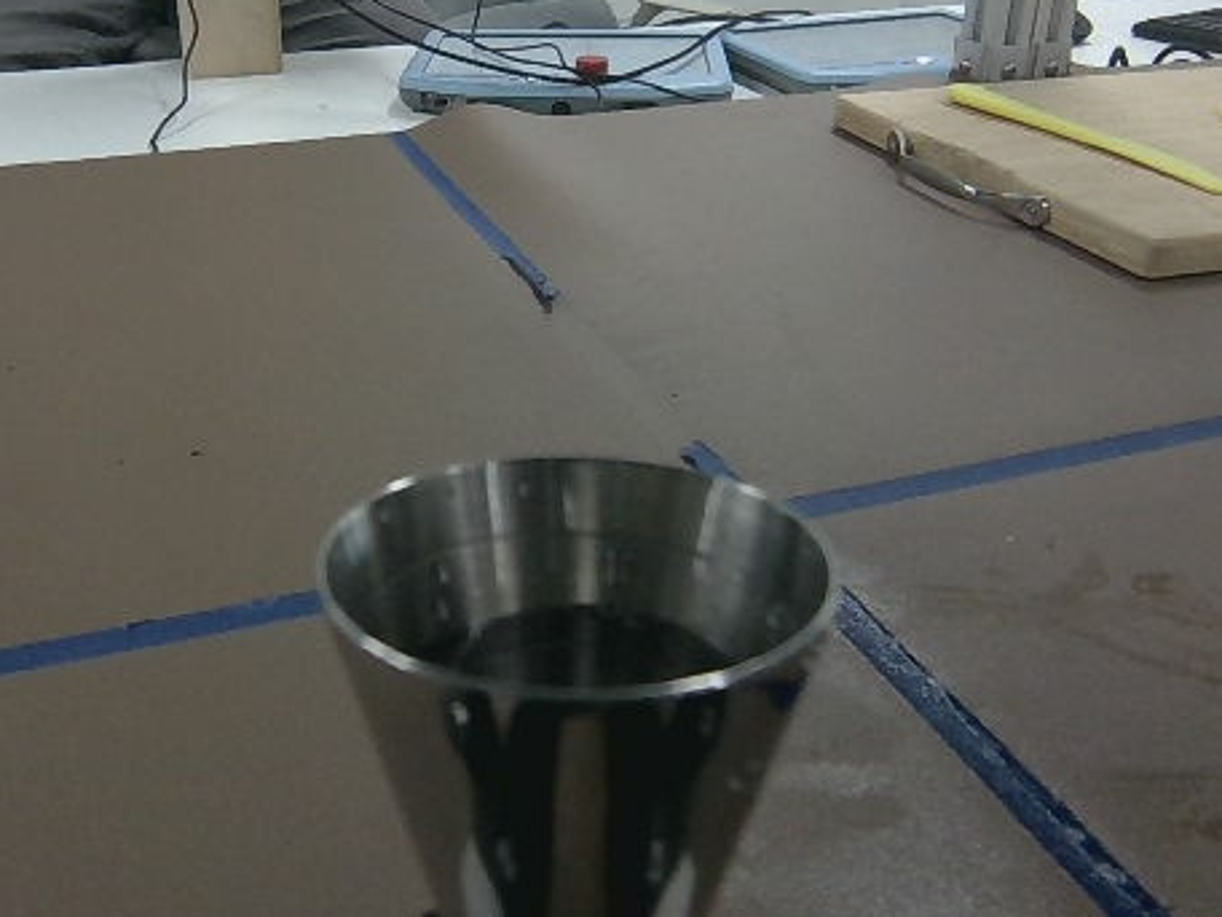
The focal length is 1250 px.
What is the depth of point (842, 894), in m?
0.23
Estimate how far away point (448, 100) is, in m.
1.11
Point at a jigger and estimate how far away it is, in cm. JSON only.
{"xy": [577, 642], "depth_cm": 14.4}
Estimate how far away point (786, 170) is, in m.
0.63
